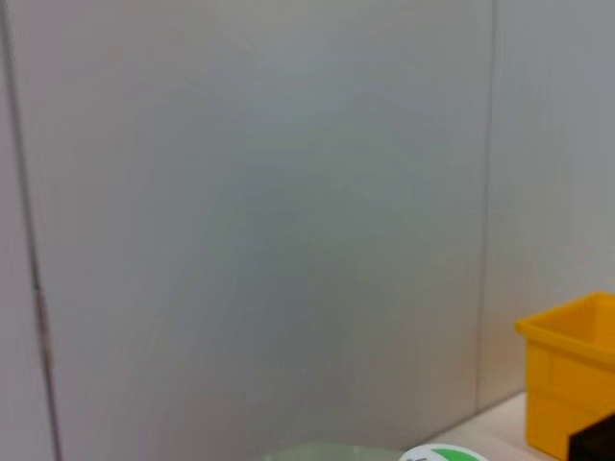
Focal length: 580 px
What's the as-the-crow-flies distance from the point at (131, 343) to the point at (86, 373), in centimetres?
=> 3.0 centimetres.
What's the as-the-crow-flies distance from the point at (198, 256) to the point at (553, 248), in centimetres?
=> 43.0 centimetres.
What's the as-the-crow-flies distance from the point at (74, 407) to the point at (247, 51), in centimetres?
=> 24.1 centimetres.
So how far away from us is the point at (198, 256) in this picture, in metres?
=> 0.376 metres.
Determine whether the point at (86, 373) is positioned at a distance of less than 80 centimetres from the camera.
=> Yep.
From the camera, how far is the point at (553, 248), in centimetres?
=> 64.0 centimetres.
